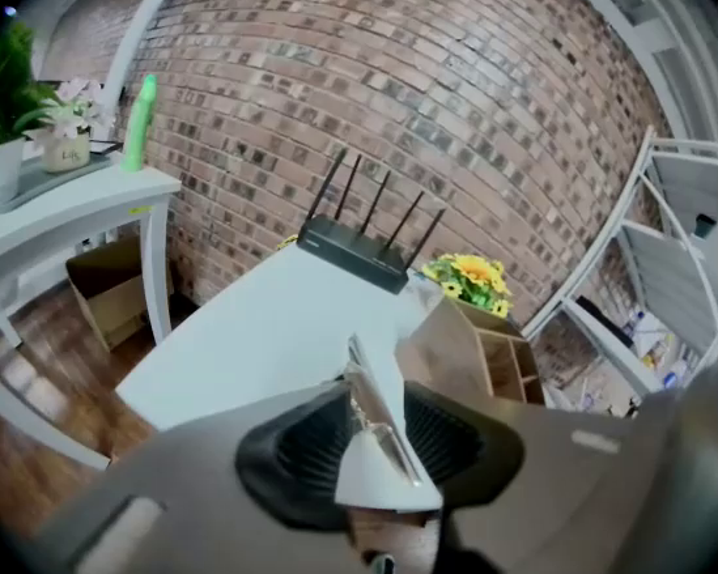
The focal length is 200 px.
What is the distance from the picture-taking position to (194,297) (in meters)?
0.803

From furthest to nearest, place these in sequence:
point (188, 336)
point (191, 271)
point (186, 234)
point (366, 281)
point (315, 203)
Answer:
point (191, 271) > point (186, 234) > point (315, 203) > point (366, 281) > point (188, 336)

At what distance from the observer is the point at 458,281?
1.124 feet

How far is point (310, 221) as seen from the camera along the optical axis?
1.312 ft

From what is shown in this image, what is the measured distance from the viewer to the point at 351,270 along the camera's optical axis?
39.3 cm

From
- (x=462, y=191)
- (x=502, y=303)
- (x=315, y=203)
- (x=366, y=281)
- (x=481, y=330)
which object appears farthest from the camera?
(x=462, y=191)

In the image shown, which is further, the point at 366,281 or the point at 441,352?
the point at 366,281

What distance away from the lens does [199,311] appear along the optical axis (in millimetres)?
173

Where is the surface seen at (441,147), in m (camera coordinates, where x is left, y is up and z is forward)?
(-0.231, 0.401, 0.467)

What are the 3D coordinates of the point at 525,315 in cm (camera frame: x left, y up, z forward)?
(-70.1, -12.3, 67.9)

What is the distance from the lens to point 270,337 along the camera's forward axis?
19.7 cm

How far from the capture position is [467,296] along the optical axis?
34.2 centimetres

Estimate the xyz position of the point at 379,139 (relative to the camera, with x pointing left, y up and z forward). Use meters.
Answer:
(-0.055, 0.416, 0.477)

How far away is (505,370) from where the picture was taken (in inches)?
8.03

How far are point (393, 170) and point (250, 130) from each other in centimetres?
46.6

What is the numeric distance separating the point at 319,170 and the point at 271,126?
21.4cm

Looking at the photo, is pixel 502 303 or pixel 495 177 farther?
pixel 495 177

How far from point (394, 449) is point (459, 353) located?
111 mm

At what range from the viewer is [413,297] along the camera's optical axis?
459mm

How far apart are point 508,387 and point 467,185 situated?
0.551 meters

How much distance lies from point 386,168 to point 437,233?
25.2 cm

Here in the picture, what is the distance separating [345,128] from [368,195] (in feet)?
0.673

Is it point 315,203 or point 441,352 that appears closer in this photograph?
point 441,352
